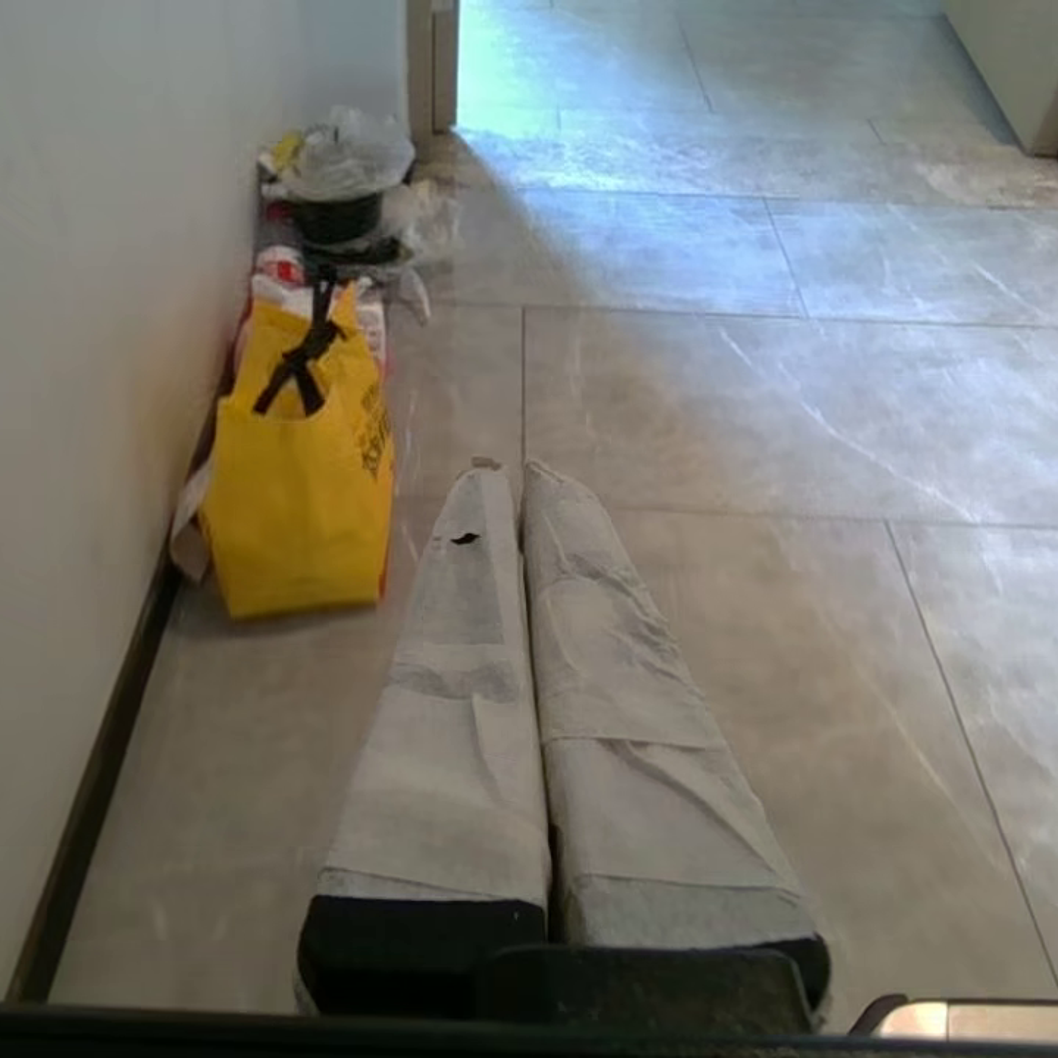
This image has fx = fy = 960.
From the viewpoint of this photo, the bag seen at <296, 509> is 86.5 centimeters away.
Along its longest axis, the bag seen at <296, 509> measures 30.8 centimeters.
